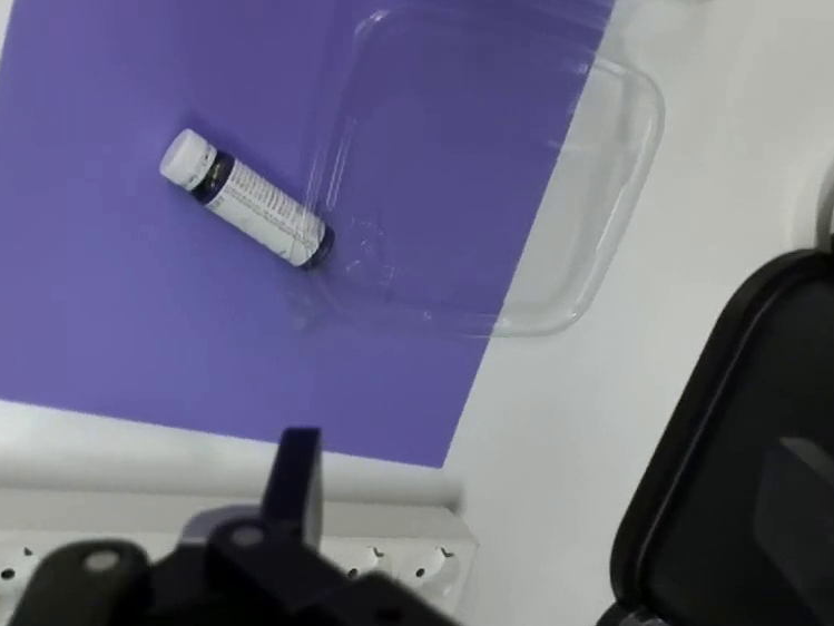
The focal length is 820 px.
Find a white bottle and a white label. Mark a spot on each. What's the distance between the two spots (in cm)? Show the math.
White bottle: at (202, 168), depth ≈ 33.3 cm
White label: at (251, 202), depth ≈ 34.3 cm
Difference across the image ≈ 2.1 cm
Depth difference = 34.3 - 33.3 = 1.0 cm
Total distance = √(difference across the image² + depth difference²) = √(2.1² + 1.0²) = 2.3 cm
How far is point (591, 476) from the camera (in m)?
0.519
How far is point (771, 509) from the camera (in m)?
0.156
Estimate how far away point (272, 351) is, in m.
0.396
